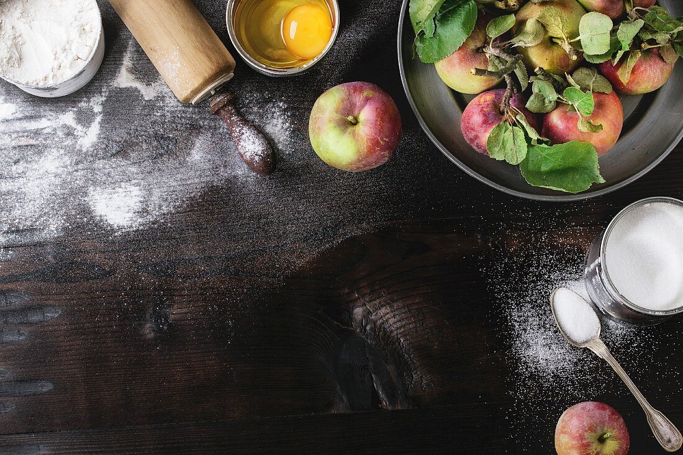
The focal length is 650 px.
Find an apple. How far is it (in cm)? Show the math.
Position in the image: (355, 126)
Endpoints: (308, 133), (400, 120)
Apparent size = √((400 − 308)² + (133 − 120)²) = 93 px
Physical size ≈ 7.8 cm
Depth = focal length × physical size ÷ apparent size = 650 × 7.8 ÷ 93 = 54.5 cm
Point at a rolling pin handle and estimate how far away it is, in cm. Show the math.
Position in the image: (244, 135)
Endpoints: (215, 94), (271, 173)
Apparent size = √((271 − 215)² + (173 − 94)²) = 97 px
Physical size ≈ 8.6 cm
Depth = focal length × physical size ÷ apparent size = 650 × 8.6 ÷ 97 = 57.6 cm
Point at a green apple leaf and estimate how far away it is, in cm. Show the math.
Position in the image: (562, 167)
Endpoints: (520, 164), (599, 168)
Apparent size = √((599 − 520)² + (168 − 164)²) = 79 px
Physical size ≈ 6.0 cm
Depth = focal length × physical size ÷ apparent size = 650 × 6.0 ÷ 79 = 49.4 cm
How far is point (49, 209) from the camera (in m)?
0.598
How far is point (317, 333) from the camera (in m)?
0.596
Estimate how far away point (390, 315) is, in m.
0.594
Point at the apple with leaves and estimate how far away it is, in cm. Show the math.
Position in the image: (600, 116)
Endpoints: (541, 130), (623, 118)
Apparent size = √((623 − 541)² + (130 − 118)²) = 83 px
Physical size ≈ 6.4 cm
Depth = focal length × physical size ÷ apparent size = 650 × 6.4 ÷ 83 = 50.1 cm
